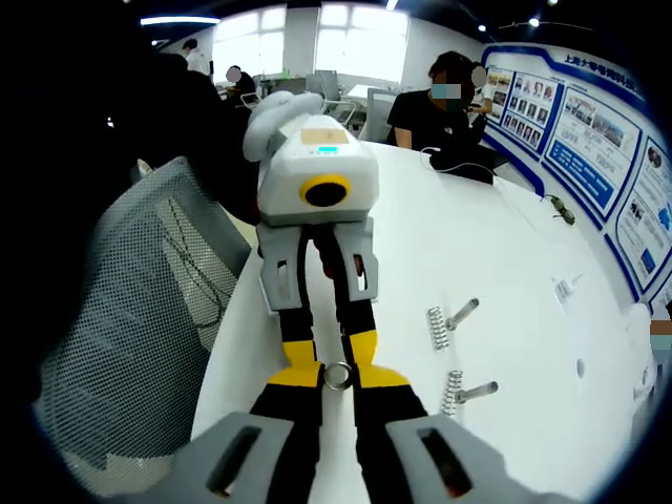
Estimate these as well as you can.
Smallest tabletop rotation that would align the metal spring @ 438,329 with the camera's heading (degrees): 7
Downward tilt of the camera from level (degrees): 48
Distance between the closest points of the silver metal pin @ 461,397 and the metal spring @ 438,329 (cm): 5.6
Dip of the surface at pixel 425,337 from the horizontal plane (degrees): 0
